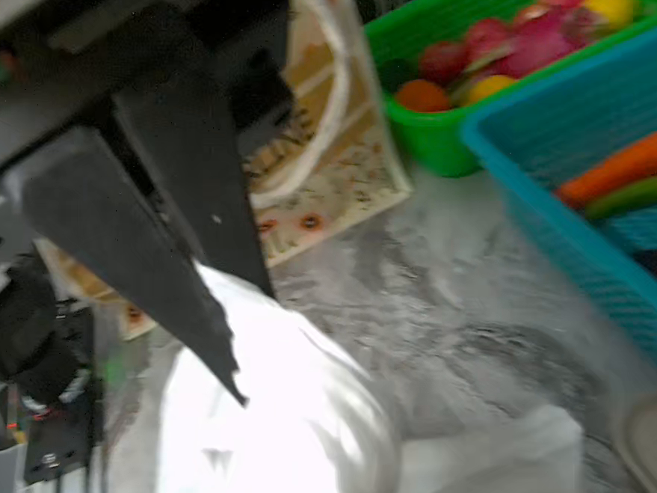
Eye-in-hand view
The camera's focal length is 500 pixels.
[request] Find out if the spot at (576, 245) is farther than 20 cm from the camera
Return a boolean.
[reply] true
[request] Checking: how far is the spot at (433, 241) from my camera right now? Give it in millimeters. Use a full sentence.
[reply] The spot at (433, 241) is at a depth of 536 mm.
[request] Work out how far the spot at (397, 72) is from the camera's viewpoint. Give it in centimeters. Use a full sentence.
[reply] The spot at (397, 72) is at a depth of 66.8 cm.
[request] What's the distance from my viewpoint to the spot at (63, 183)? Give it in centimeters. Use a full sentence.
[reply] The camera sees the spot at (63, 183) at a depth of 8.6 cm.
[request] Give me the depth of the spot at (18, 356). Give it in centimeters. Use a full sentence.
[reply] The distance from the camera to the spot at (18, 356) is 39.6 cm.
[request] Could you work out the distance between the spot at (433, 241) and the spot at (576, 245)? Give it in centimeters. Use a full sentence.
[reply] The distance of the spot at (433, 241) from the spot at (576, 245) is about 18.7 cm.
